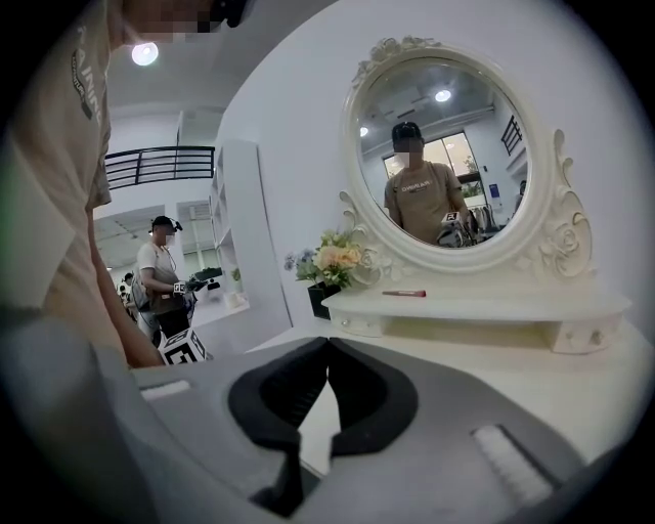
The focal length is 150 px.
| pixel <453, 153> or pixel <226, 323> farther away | Pixel <226, 323>. |
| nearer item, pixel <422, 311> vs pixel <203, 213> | Pixel <422, 311>. |
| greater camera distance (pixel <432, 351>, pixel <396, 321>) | Pixel <396, 321>. |
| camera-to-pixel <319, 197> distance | 614 millimeters. |
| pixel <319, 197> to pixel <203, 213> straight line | 3611 millimeters. |
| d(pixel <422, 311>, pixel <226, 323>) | 994 millimeters. |
